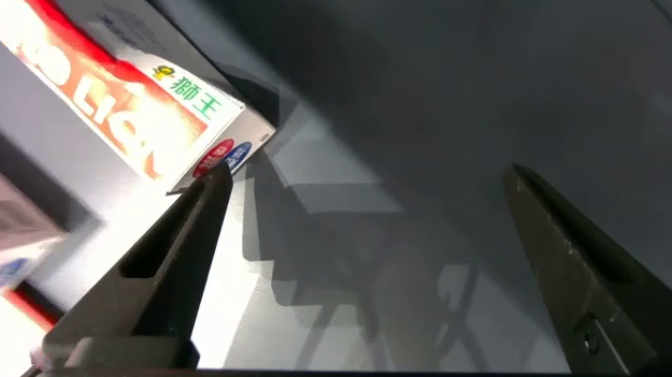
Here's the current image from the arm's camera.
Comparing how far point (177,162) and point (266,83) are from the camera, the farther is point (266,83).
A string stretched from point (266,83) to point (301,352) would measure 12 cm.
Straight-line distance, point (581,197) to point (98,45): 22 cm.
Between point (301,352) and point (98,45), the more distant from the lens is point (301,352).
Taking depth into account, point (403,180) and point (454,275) are 5 cm apart.
Measured from the camera, point (454,275) is 17 cm away.
Point (403,180) has a depth from the camera of 17 cm.
